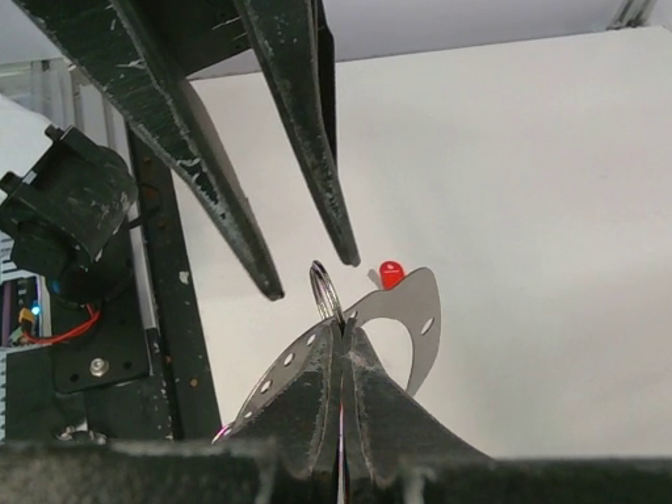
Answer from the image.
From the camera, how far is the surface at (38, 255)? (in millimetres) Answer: Estimated at 388 millimetres.
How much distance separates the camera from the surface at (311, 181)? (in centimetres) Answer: The depth is 14.2 centimetres.
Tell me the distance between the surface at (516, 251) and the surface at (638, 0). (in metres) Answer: About 0.522 metres, straight-line.
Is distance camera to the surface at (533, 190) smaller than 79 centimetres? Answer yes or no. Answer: yes
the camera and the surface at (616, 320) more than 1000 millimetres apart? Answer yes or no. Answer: no
